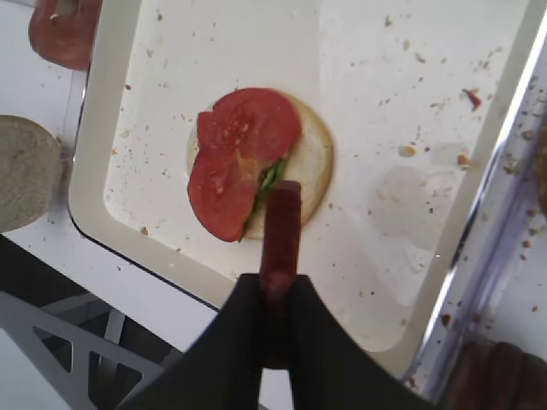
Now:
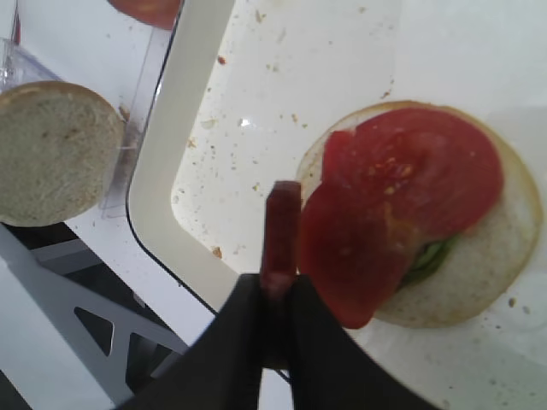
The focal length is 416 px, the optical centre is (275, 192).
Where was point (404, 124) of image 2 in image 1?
[239, 99]
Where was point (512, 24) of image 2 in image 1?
[294, 33]
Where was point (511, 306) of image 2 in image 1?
[330, 207]
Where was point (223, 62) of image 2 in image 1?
[129, 88]
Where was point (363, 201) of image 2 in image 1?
[224, 153]
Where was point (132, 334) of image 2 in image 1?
[91, 352]
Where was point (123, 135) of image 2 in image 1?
[60, 153]
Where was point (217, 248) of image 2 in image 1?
[143, 228]
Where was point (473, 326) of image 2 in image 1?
[313, 228]
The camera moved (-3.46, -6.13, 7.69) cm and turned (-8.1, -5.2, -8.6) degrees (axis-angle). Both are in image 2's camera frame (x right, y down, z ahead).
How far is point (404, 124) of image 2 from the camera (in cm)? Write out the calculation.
Match in image 1: (239, 99)
Lens distortion: small
With the camera's turn undone = (239, 99) rotated by (8.1, 5.2, 8.6) degrees = (295, 34)
Parallax in x = 295 - 404 = -109 px
Pixels from centre = 295 - 275 = 20 px
Depth = (focal length × move right - pixels from centre × move ahead) / parallax = (416 × (-3.46) - 20 × 7.69) / (-109) = (-1439.36 - 153.8) / (-109) = -1593.16 / (-109) = 14.6 cm
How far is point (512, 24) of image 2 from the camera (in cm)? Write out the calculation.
Match in image 1: (294, 33)
Lens distortion: small
With the camera's turn undone = (294, 33) rotated by (8.1, 5.2, 8.6) degrees = (365, -33)
Parallax in x = 365 - 512 = -147 px
Pixels from centre = 365 - 275 = 90 px
Depth = (focal length × move right - pixels from centre × move ahead) / parallax = (416 × (-3.46) - 90 × 7.69) / (-147) = (-1439.36 - 692.1) / (-147) = -2131.46 / (-147) = 14.5 cm
